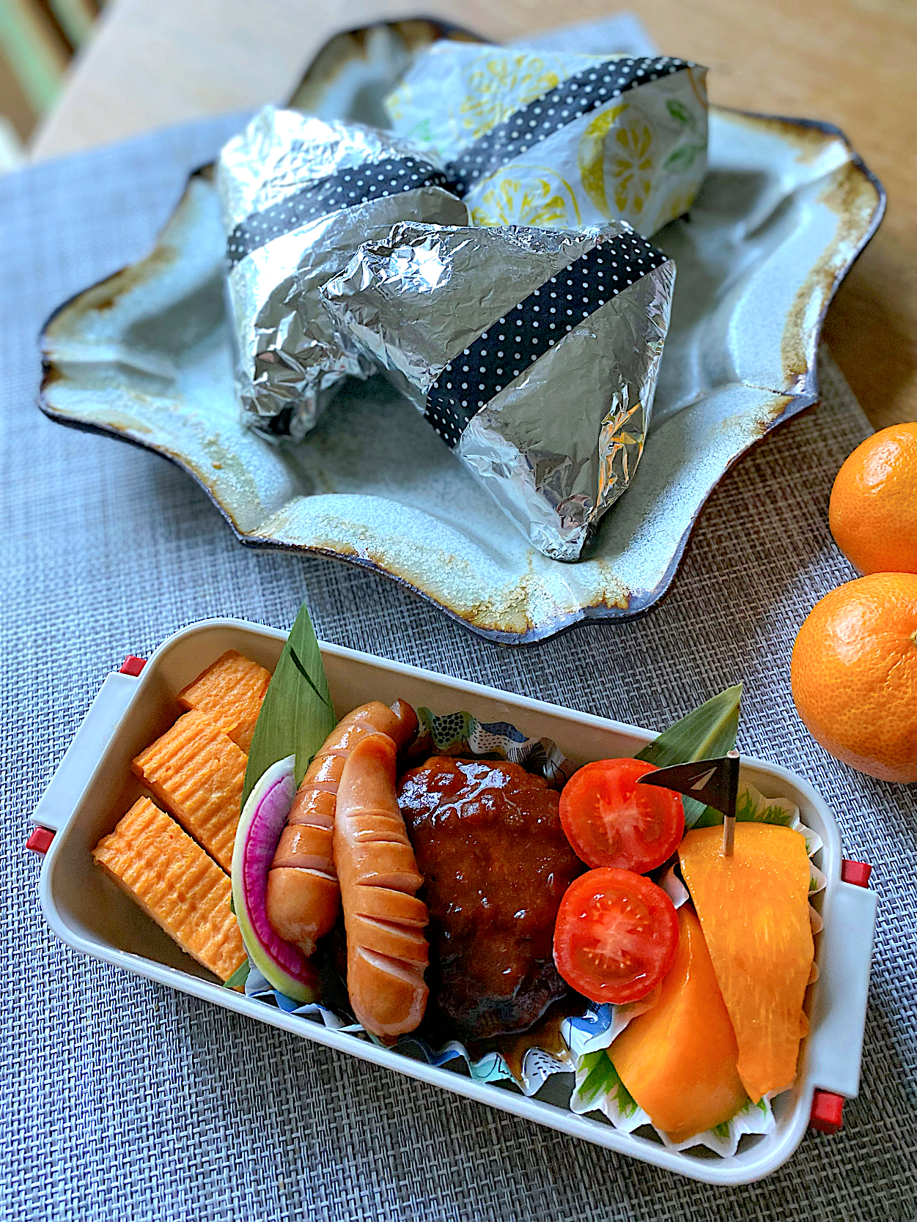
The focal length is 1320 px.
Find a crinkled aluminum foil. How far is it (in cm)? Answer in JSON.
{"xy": [544, 401], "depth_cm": 33.7}
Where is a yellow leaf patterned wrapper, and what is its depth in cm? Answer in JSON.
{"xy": [560, 132], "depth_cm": 37.7}
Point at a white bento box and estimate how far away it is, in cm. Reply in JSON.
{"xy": [362, 680], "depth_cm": 31.6}
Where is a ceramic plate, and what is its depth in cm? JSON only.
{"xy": [432, 500], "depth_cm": 38.2}
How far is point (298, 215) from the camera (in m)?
0.371
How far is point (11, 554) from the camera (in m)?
0.397
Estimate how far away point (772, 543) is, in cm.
36.6
